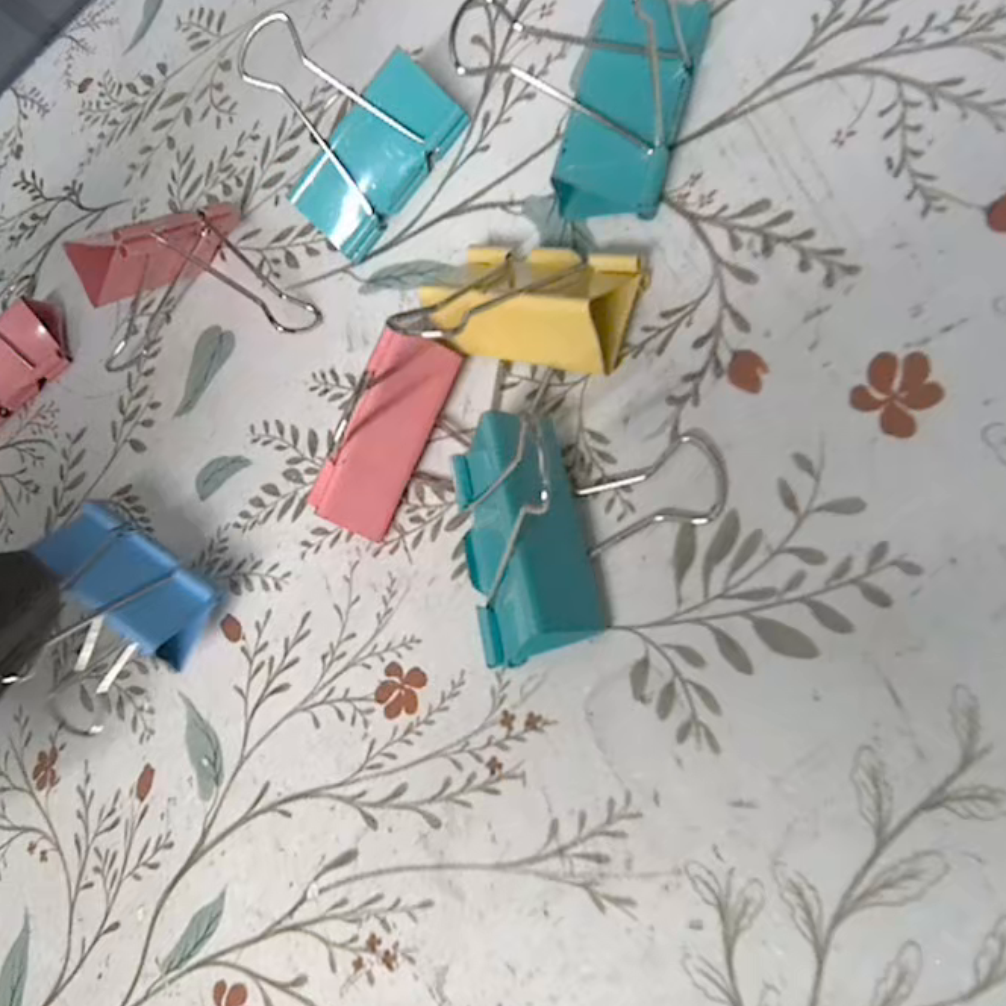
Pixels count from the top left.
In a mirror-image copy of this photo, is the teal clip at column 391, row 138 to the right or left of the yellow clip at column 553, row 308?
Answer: right
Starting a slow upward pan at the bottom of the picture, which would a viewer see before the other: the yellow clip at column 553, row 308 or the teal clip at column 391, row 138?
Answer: the yellow clip
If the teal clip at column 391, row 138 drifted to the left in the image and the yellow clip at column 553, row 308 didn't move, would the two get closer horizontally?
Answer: no
